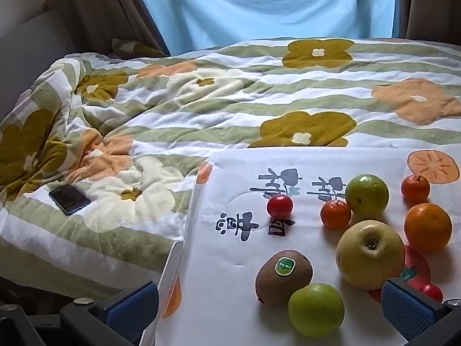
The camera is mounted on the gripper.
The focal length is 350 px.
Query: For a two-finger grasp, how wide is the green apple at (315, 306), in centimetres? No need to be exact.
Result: 5 centimetres
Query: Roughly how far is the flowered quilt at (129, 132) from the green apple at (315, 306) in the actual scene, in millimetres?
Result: 916 millimetres
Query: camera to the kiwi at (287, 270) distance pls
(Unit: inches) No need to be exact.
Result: 13 inches
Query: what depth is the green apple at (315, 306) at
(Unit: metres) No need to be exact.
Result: 0.30 metres
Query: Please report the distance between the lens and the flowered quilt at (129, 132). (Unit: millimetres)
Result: 1013 millimetres
